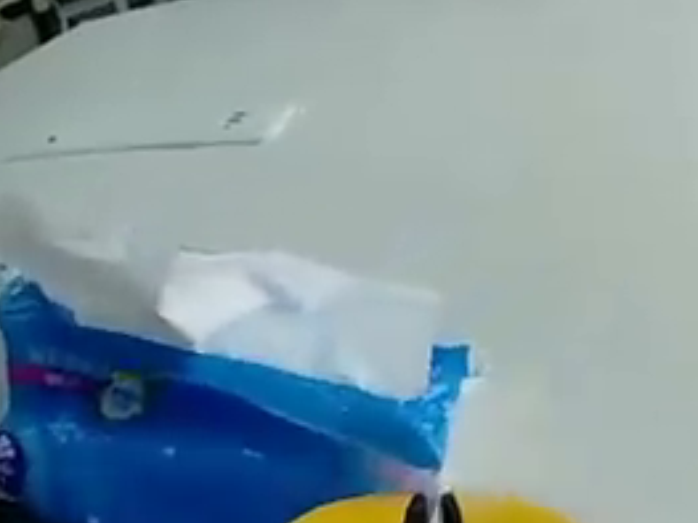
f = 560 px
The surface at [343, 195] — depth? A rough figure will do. 30 cm.
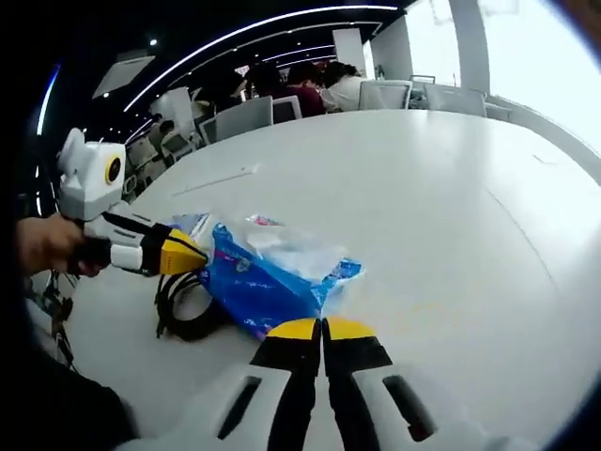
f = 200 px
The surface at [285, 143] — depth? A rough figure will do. 59 cm.
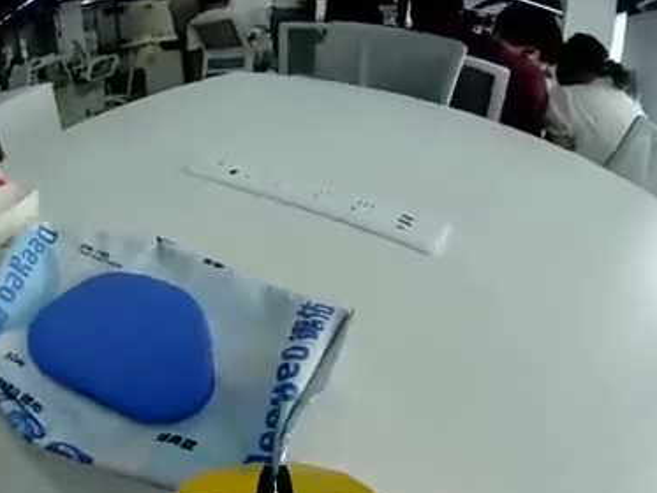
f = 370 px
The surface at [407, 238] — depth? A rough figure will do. 34 cm.
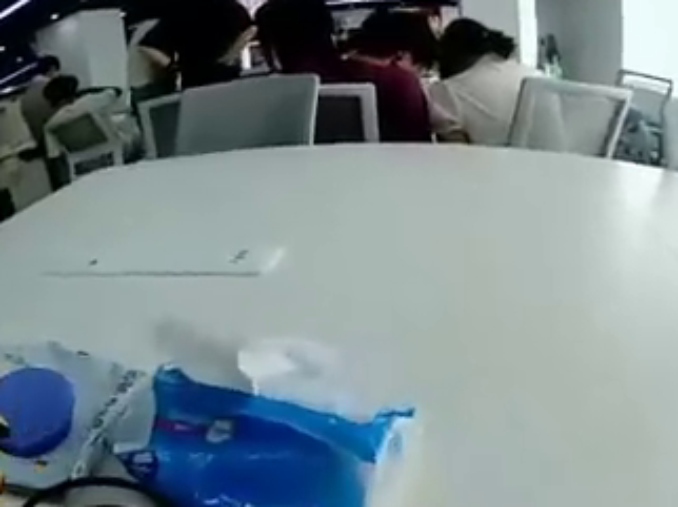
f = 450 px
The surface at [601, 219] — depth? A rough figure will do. 54 cm.
